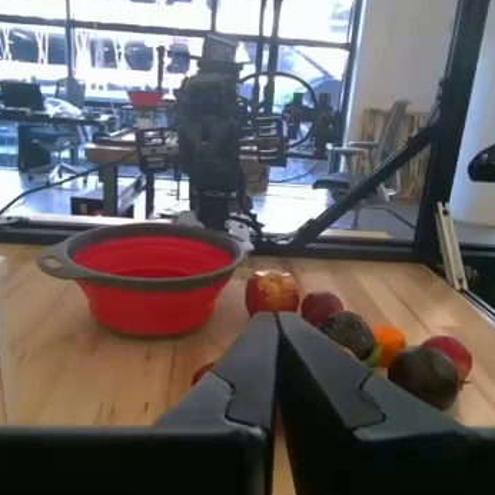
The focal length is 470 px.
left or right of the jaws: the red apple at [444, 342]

Confirmed: right.

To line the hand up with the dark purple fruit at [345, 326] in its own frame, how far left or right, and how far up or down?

It's 0.088 m right and 0.159 m down in the gripper's frame.

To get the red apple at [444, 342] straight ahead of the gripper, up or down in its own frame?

For pointing at the red apple at [444, 342], the required vertical shift in the gripper frame is down.

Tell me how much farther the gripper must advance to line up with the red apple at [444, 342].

0.292 m forward.

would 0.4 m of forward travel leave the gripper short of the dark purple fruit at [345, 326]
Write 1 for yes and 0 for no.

0

